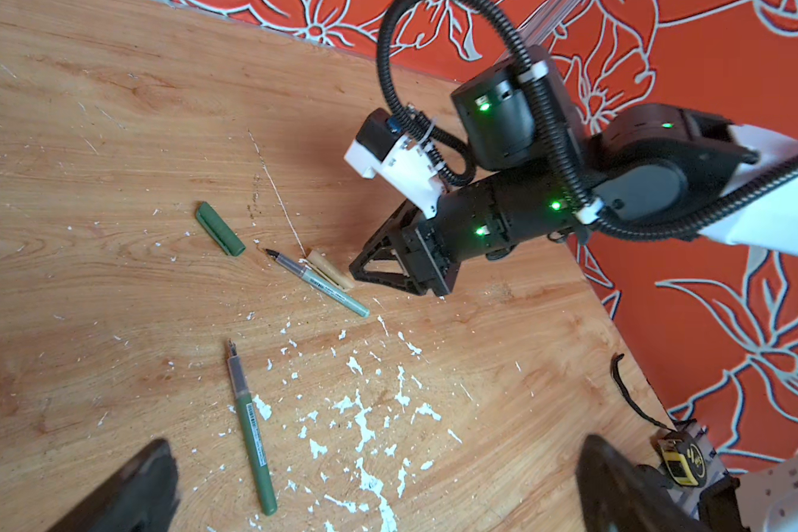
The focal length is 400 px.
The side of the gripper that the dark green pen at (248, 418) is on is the left.
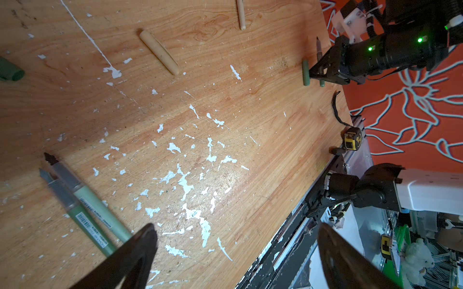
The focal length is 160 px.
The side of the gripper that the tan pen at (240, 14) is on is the right.
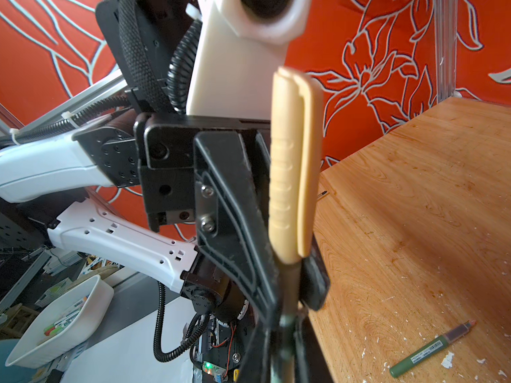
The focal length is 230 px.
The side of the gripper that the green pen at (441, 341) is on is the right.
